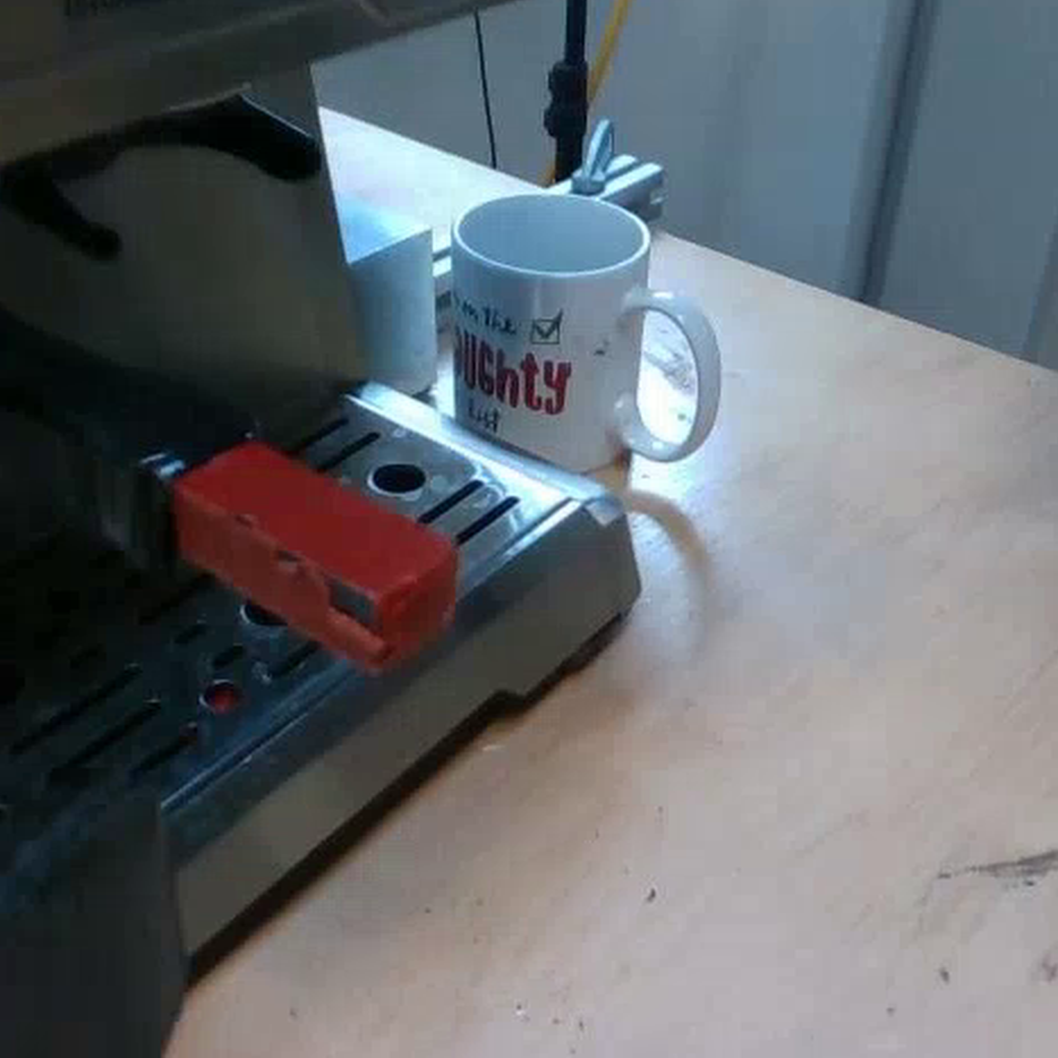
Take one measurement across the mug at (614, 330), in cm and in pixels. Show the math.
Physical size ≈ 10.4 cm
Endpoints: (456, 335), (710, 328)
Apparent size = √((710 − 456)² + (335 − 328)²) = 254 px
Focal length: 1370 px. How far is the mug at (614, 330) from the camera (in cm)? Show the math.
Depth = focal length × physical size ÷ apparent size = 1370 × 10.4 ÷ 254 = 56.1 cm
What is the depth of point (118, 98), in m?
0.265
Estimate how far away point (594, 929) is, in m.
0.394
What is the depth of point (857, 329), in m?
0.707
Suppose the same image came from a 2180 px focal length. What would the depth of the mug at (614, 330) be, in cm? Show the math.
Depth = focal length × physical size ÷ apparent size = 2180 × 10.4 ÷ 254 = 89.3 cm
